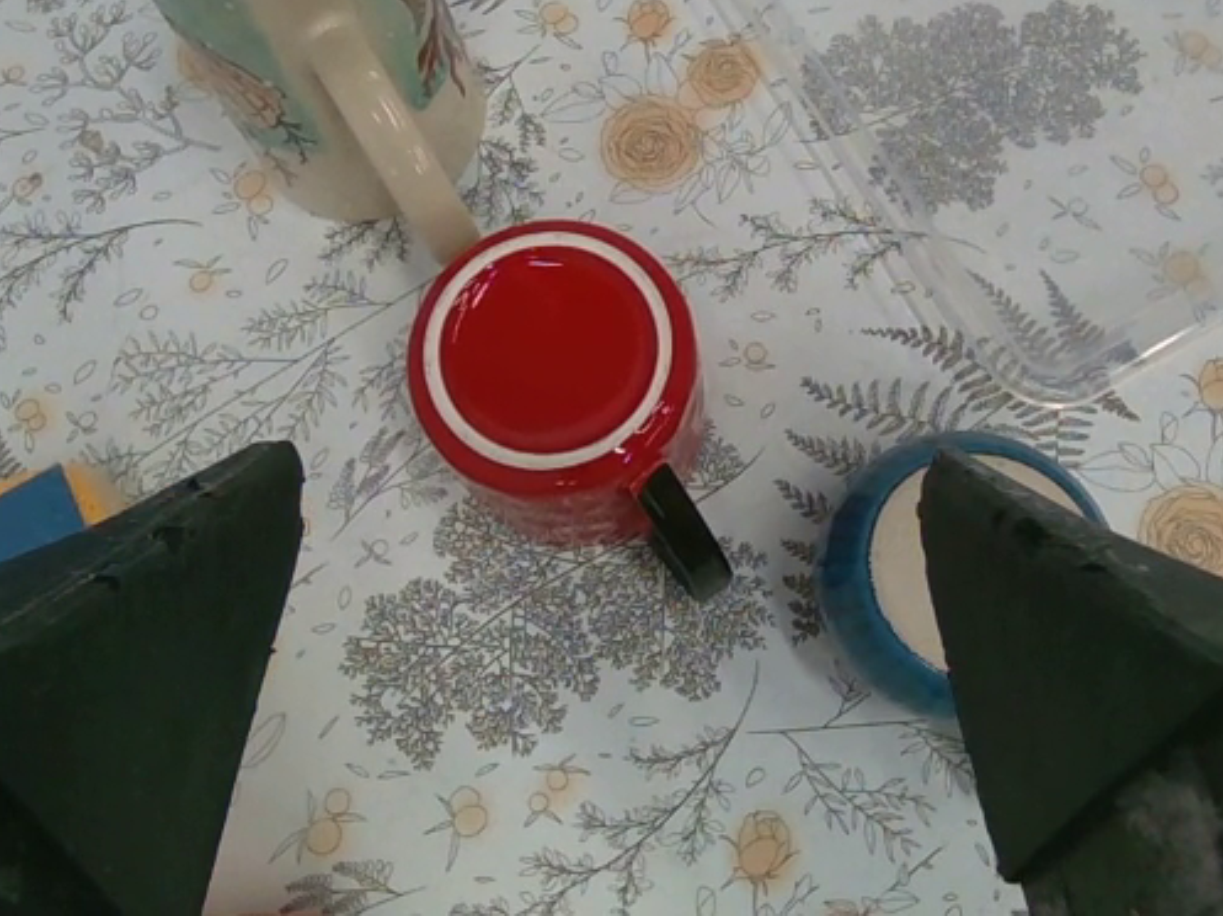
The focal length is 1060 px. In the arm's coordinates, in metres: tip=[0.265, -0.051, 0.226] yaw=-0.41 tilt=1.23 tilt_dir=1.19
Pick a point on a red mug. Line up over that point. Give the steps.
Red mug: pixel (557, 400)
Spot straight below the gripper: (658, 616)
Offset right in the picture ≈ -0.024 m
Offset up in the picture ≈ 0.050 m
Picture right, in the arm's axes = (cos(yaw), sin(yaw)) = (cos(-0.41), sin(-0.41)) = (0.917, -0.399)
Picture up, in the arm's axes = (-sin(yaw), cos(yaw)) = (0.399, 0.917)
Move = offset right · picture right + offset up · picture up = -0.024 · (0.917, -0.399) + 0.050 · (0.399, 0.917) = (-0.002, 0.055) m
Goal = tip + move = (0.265, -0.051) + (-0.002, 0.055) = (0.263, 0.004) m
Distance to move = √((-0.002)² + 0.055²) = 0.055 m
Already lined up (within 0.02 m)? 0.055 ≥ 0.02, so no
